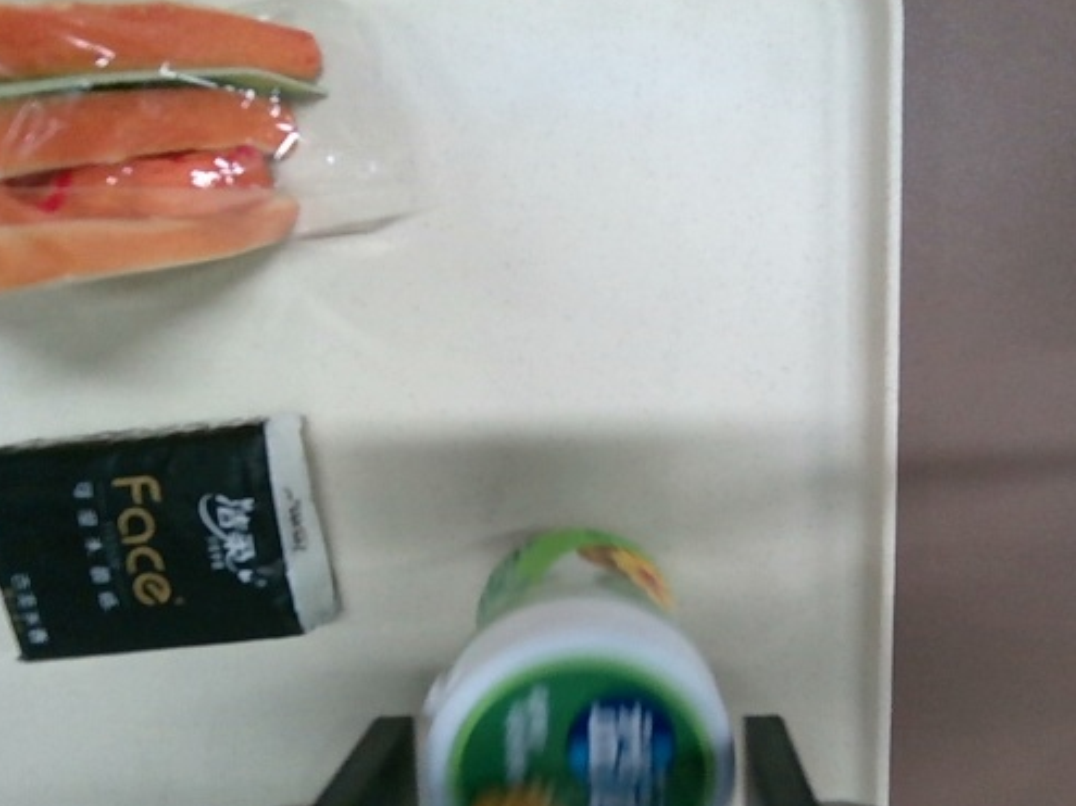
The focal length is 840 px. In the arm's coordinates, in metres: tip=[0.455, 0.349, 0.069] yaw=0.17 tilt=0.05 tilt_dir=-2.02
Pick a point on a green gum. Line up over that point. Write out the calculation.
Green gum: at (579, 770)
Where the gripper would land: (585, 745)
Error right in the picture ≈ 0.001 m
Error up in the picture ≈ 0.004 m
Picture right, in the arm's axes = (cos(yaw), sin(yaw)) = (cos(0.17), sin(0.17)) = (0.986, 0.169)
Picture up, in the arm's axes = (-sin(yaw), cos(yaw)) = (-0.169, 0.986)
Move = error right × picture right + error up × picture up = 0.001 × (0.986, 0.169) + 0.004 × (-0.169, 0.986) = (0.000, 0.004) m
New position = tip + move = (0.455, 0.349) + (0.000, 0.004) = (0.455, 0.353) m
Distance to move = √(0.000² + 0.004²) = 0.004 m
Already lined up (within 0.02 m)? 0.004 < 0.02, so yes
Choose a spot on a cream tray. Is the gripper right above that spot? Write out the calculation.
Cream tray: at (651, 196)
Where the gripper would land: (585, 745)
Error right in the picture ≈ 0.012 m
Error up in the picture ≈ 0.107 m
Picture right, in the arm's axes = (cos(yaw), sin(yaw)) = (cos(0.17), sin(0.17)) = (0.986, 0.169)
Picture up, in the arm's axes = (-sin(yaw), cos(yaw)) = (-0.169, 0.986)
Move = error right × picture right + error up × picture up = 0.012 × (0.986, 0.169) + 0.107 × (-0.169, 0.986) = (-0.006, 0.108) m
New position = tip + move = (0.455, 0.349) + (-0.006, 0.108) = (0.449, 0.457) m
Distance to move = √((-0.006)² + 0.108²) = 0.108 m
Lined up (within 0.02 m)? 0.108 ≥ 0.02, so no
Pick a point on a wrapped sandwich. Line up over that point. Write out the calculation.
Wrapped sandwich: at (131, 142)
Where the gripper would land: (585, 745)
Error right in the picture ≈ -0.088 m
Error up in the picture ≈ 0.114 m
Picture right, in the arm's axes = (cos(yaw), sin(yaw)) = (cos(0.17), sin(0.17)) = (0.986, 0.169)
Picture up, in the arm's axes = (-sin(yaw), cos(yaw)) = (-0.169, 0.986)
Move = error right × picture right + error up × picture up = -0.088 × (0.986, 0.169) + 0.114 × (-0.169, 0.986) = (-0.106, 0.098) m
New position = tip + move = (0.455, 0.349) + (-0.106, 0.098) = (0.349, 0.447) m
Distance to move = √((-0.106)² + 0.098²) = 0.144 m
Already lined up (within 0.02 m)? 0.144 ≥ 0.02, so no
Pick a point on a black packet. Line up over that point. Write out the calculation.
Black packet: at (153, 533)
Where the gripper would land: (585, 745)
Error right in the picture ≈ -0.107 m
Error up in the picture ≈ 0.029 m
Picture right, in the arm's axes = (cos(yaw), sin(yaw)) = (cos(0.17), sin(0.17)) = (0.986, 0.169)
Picture up, in the arm's axes = (-sin(yaw), cos(yaw)) = (-0.169, 0.986)
Move = error right × picture right + error up × picture up = -0.107 × (0.986, 0.169) + 0.029 × (-0.169, 0.986) = (-0.110, 0.011) m
New position = tip + move = (0.455, 0.349) + (-0.110, 0.011) = (0.345, 0.360) m
Distance to move = √((-0.110)² + 0.011²) = 0.111 m
Already lined up (within 0.02 m)? 0.111 ≥ 0.02, so no
